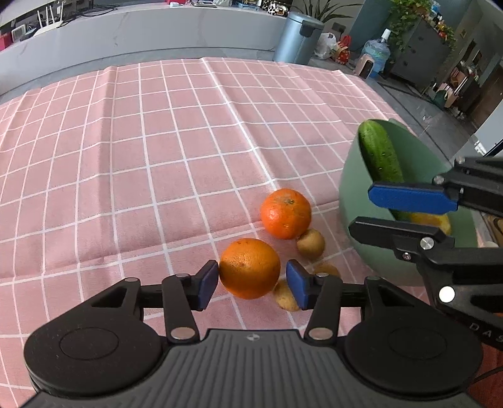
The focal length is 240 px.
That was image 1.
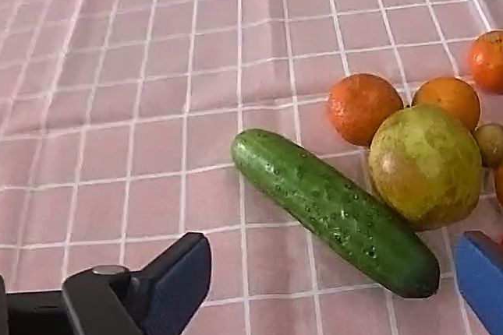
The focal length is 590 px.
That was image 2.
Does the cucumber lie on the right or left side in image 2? right
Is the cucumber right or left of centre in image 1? right
